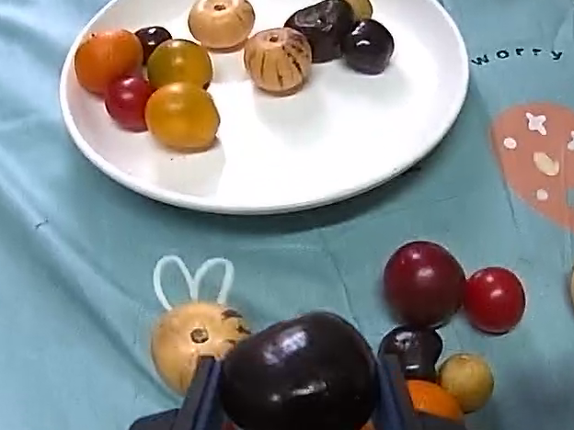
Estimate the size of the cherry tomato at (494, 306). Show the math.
Physical size ≈ 3.2 cm
Endpoints: (492, 334), (497, 266)
Size in pixels = √((497 - 492)² + (334 - 266)²) = 68 px
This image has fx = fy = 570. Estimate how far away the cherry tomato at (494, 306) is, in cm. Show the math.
Distance = focal length × physical size / size in pixels = 570 × 3.2 / 68 = 26.8 cm
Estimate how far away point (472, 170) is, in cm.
31.5
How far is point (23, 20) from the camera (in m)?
0.41
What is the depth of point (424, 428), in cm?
9.8
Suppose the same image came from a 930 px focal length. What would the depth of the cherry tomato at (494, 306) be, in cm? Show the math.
Distance = focal length × physical size / size in pixels = 930 × 3.2 / 68 = 43.8 cm
